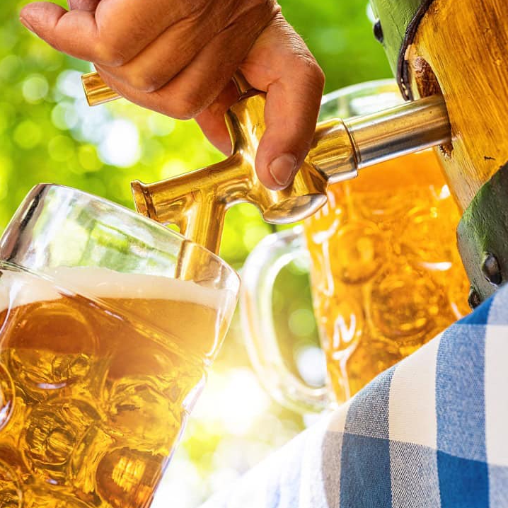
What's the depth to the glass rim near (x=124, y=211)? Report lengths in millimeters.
755
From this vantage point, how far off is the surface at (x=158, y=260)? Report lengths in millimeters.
750
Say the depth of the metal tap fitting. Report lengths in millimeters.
813
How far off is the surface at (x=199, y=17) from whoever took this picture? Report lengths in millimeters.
790
